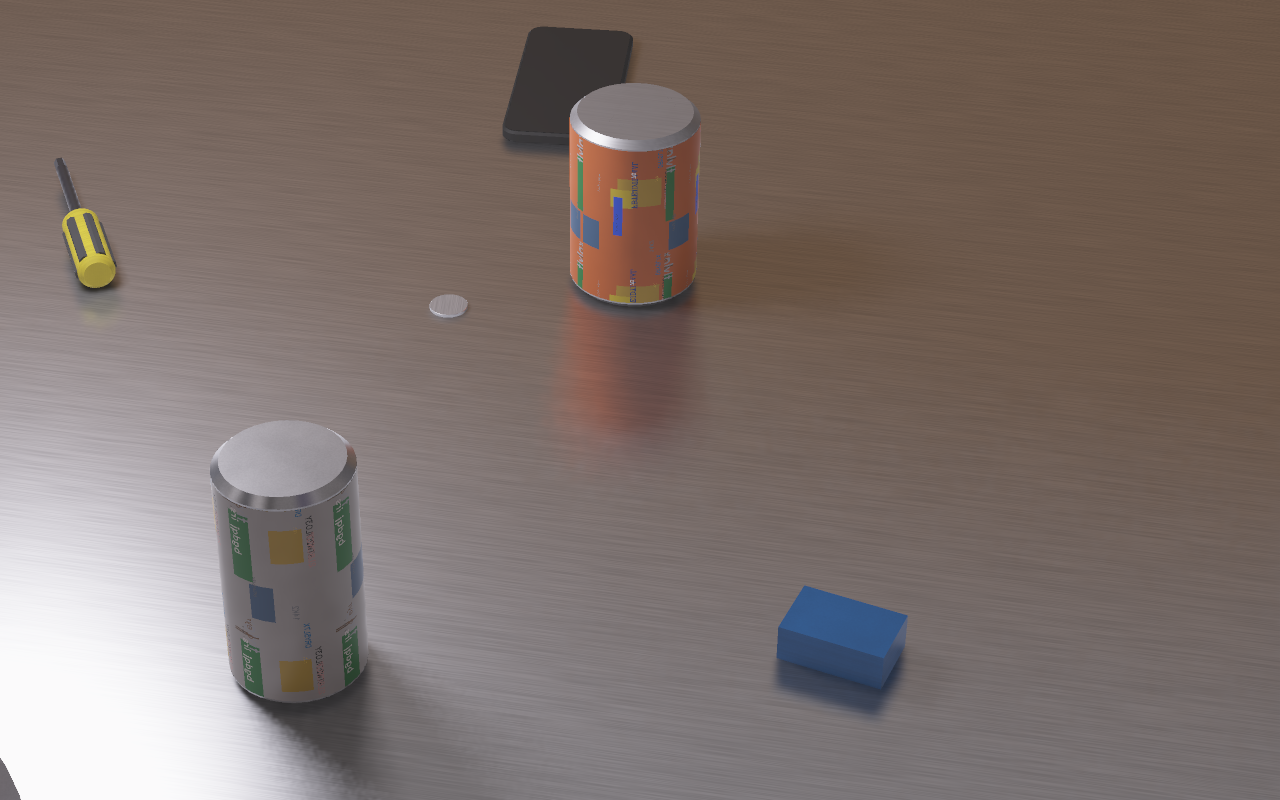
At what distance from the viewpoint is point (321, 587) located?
1171 mm

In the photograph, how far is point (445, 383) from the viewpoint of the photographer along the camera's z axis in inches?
56.11

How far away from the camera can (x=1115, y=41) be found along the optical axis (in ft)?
5.803

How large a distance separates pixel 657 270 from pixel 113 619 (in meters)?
0.388

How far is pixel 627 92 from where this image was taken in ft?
4.827

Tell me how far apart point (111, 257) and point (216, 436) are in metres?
0.172

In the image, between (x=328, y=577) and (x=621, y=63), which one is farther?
(x=621, y=63)

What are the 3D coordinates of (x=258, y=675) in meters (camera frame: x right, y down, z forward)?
(-0.177, 0.128, 1.200)

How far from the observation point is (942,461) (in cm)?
137.3

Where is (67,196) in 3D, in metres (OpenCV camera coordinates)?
(-0.345, -0.122, 1.554)

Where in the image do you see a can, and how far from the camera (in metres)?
[290, 560], 1.156 metres

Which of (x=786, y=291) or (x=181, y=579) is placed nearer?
(x=181, y=579)

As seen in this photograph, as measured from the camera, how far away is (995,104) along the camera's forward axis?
1.694 meters

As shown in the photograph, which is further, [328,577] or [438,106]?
[438,106]

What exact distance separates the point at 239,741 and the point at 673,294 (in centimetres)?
42.5

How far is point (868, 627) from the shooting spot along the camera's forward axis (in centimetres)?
123.1

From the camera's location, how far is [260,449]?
3.834 ft

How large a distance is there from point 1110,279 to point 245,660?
59.4 cm

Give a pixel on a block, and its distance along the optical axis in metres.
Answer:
[842, 637], 1.225 metres
